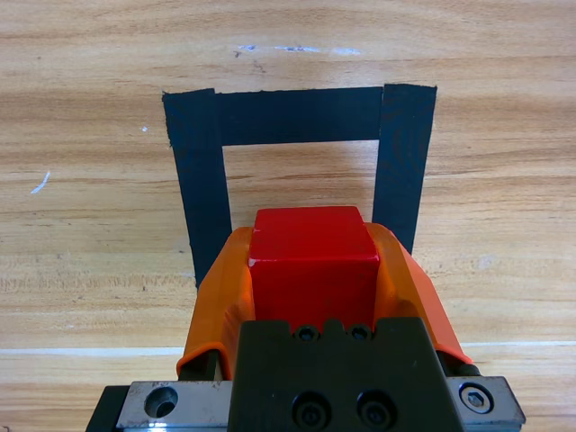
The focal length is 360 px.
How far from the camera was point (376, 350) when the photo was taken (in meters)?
0.07

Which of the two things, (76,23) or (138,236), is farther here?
(138,236)

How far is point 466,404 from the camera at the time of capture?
0.231ft

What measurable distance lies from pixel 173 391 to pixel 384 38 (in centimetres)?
12.6

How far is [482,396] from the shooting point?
7.2cm

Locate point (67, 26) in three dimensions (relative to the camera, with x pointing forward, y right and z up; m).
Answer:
(0.123, -0.077, 0.067)

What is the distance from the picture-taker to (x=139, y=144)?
141 mm

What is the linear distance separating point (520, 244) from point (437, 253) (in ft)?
0.12

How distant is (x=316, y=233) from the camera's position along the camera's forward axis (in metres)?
0.12

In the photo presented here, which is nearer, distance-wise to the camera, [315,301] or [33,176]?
[315,301]

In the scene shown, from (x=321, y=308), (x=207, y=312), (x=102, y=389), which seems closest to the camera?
(x=207, y=312)

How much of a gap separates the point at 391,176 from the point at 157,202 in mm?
100

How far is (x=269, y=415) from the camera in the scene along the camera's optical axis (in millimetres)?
60

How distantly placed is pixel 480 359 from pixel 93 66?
23.1cm

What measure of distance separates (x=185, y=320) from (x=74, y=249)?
63 mm

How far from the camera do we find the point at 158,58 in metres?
0.13

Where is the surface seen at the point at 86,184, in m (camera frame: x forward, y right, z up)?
(0.149, -0.085, 0.014)

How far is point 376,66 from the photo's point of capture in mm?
127

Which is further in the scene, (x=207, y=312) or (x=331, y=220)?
(x=331, y=220)

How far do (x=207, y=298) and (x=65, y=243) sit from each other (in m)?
0.10

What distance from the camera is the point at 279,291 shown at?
112 millimetres

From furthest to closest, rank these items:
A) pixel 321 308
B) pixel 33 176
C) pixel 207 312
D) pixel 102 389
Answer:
pixel 102 389 > pixel 33 176 > pixel 321 308 > pixel 207 312

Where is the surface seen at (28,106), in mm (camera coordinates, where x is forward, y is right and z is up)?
(135, -100, 43)
